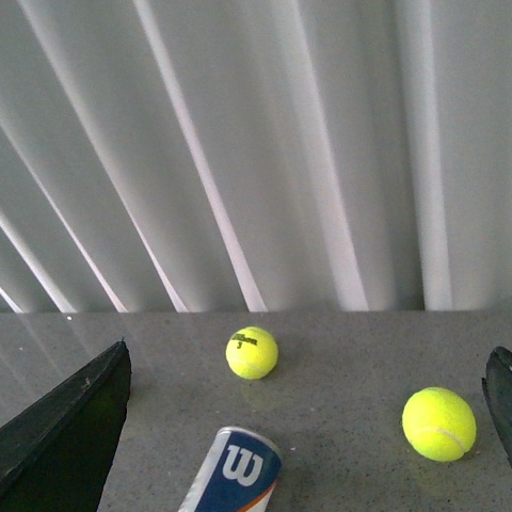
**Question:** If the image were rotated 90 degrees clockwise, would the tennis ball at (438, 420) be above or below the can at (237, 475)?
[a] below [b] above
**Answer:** a

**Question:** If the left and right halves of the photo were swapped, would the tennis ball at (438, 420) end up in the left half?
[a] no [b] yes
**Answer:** b

